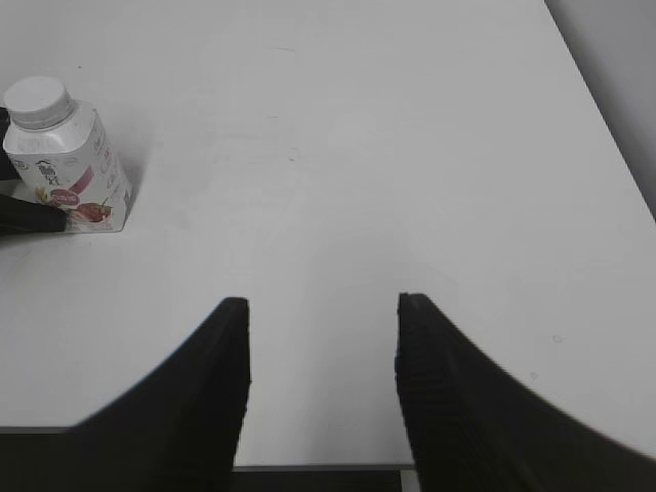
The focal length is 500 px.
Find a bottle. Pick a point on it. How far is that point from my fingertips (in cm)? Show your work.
Where the fingertips would meet: at (325, 332), depth: about 12.1 cm
Bottle: at (64, 164), depth: about 35.2 cm
Ahead = object depth - fingertip depth = 35.2 - 12.1 = 23.1 cm
Right of the fingertips: about -18.4 cm
Down from the fingertips: about -6.9 cm
Straight-line distance = sqrt(ahead^2 + right^2 + down^2) = sqrt(23.1^2 + (-18.4)^2 + (-6.9)^2) = 30.3 cm
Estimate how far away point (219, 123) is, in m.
0.50
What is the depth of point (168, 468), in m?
0.06
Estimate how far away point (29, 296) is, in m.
0.38
